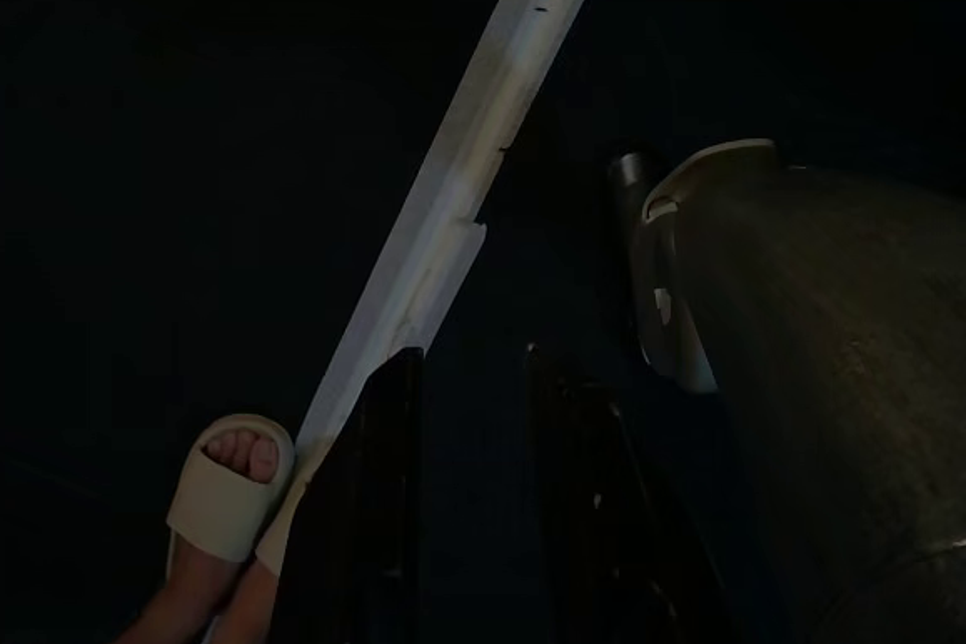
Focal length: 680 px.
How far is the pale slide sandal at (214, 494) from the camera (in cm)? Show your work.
Physical span ≈ 9.5 cm
Edge pixels: (181, 478), (263, 519)
Apparent span = √((263 − 181)² + (519 − 478)²) = 92 px
Distance = focal length × physical span / apparent span = 680 × 9.5 / 92 = 70.2 cm
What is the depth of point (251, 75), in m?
0.601
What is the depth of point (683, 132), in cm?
57.3
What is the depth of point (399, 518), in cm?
7.2
